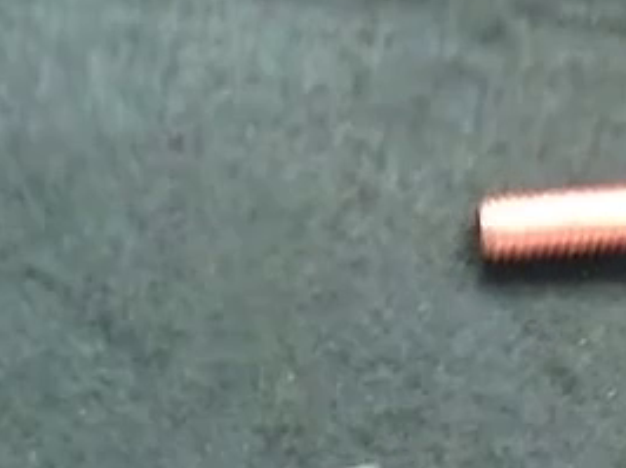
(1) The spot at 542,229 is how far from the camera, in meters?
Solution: 0.145 meters
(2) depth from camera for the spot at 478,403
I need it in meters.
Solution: 0.145 meters
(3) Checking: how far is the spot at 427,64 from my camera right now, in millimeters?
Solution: 159 millimeters
